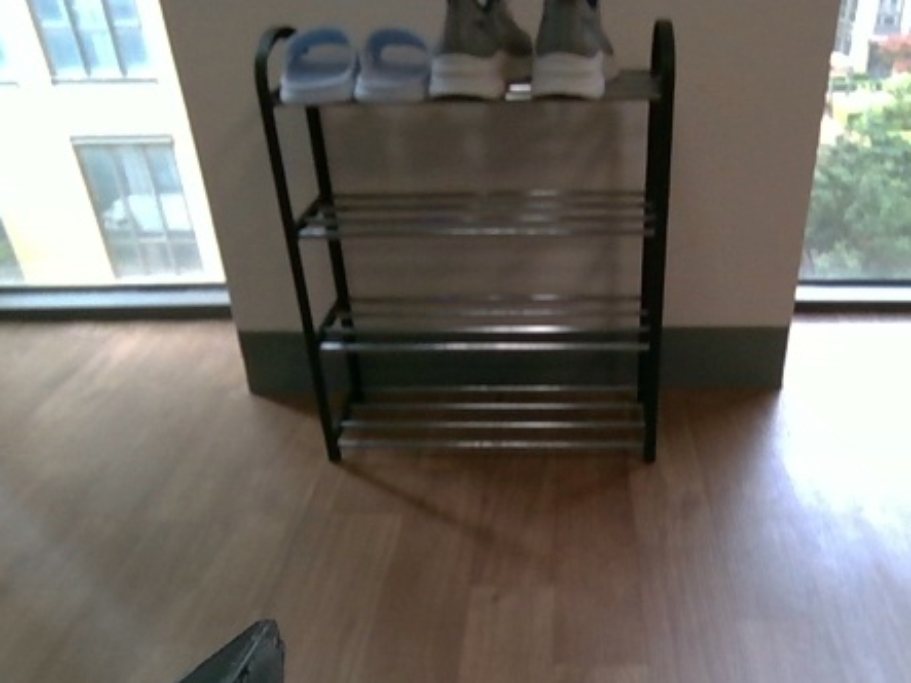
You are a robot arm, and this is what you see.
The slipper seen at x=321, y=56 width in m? Looks like 0.088 metres.
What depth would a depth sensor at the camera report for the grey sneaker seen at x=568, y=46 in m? 0.975 metres.
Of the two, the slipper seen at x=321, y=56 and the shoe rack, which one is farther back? The shoe rack, by depth.
